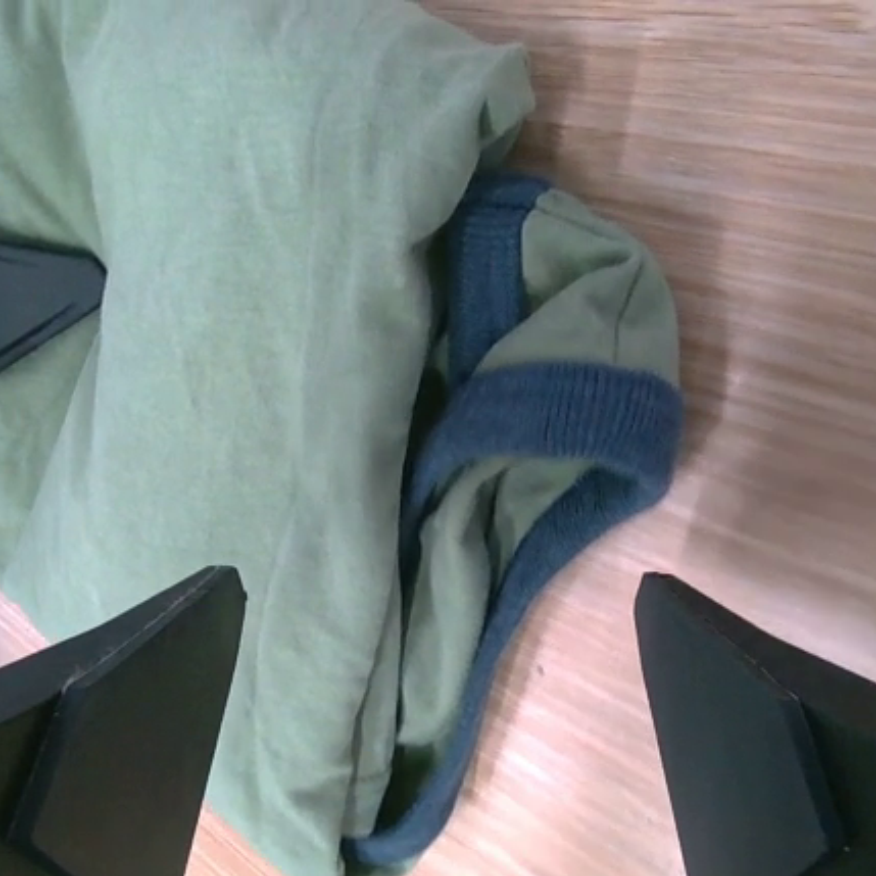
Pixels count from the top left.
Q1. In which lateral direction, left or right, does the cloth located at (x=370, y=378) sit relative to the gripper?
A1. Left, no doubt.

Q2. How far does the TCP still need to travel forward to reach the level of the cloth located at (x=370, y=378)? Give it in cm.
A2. Looks like 2.5 centimetres.

